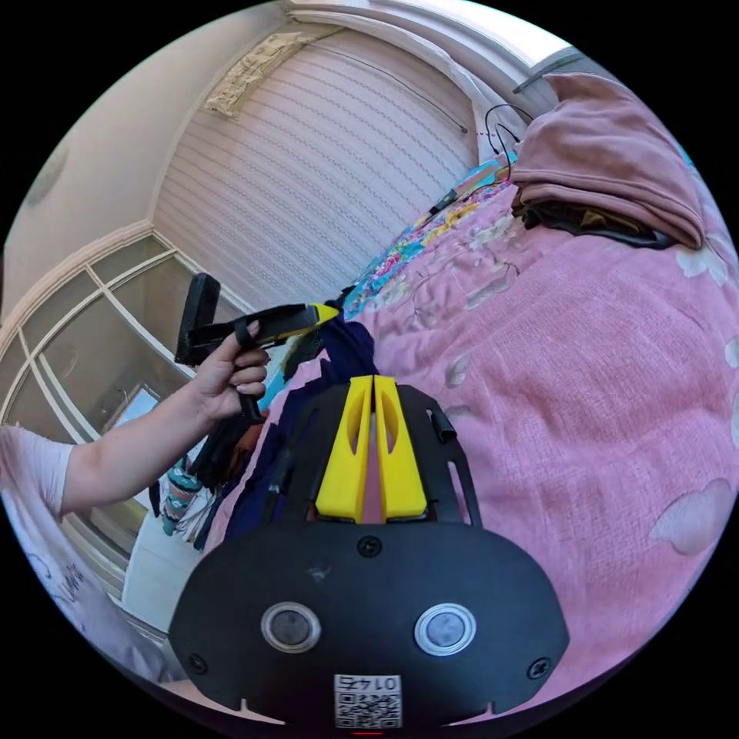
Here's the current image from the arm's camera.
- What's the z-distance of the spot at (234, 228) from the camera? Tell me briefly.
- 145 cm, roughly.
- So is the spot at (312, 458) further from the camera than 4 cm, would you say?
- Yes.
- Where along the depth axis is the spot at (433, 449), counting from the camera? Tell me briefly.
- Estimated at 8 cm.
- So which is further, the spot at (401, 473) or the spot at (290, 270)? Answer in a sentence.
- The farther one is the spot at (290, 270).
